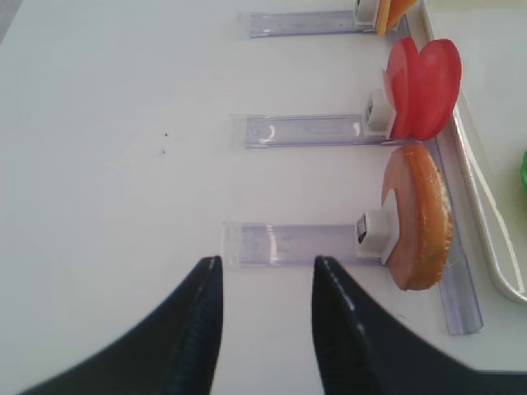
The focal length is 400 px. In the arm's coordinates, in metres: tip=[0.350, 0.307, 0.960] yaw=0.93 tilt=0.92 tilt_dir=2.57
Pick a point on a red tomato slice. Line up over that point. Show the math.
Red tomato slice: at (403, 63)
Where the gripper would land: (290, 357)
Gap right in the image ≈ 0.099 m
Gap up in the image ≈ 0.196 m
Image right, in the arm's axes = (cos(yaw), sin(yaw)) = (cos(0.93), sin(0.93)) = (0.598, 0.802)
Image up, in the arm's axes = (-sin(yaw), cos(yaw)) = (-0.802, 0.598)
Move = gap right × image right + gap up × image up = 0.099 × (0.598, 0.802) + 0.196 × (-0.802, 0.598) = (-0.098, 0.197) m
Target = tip + move = (0.350, 0.307) + (-0.098, 0.197) = (0.252, 0.504) m
Length of the move = √((-0.098)² + 0.197²) = 0.220 m
Lined up before moving (within 0.02 m)? 0.220 ≥ 0.02, so no
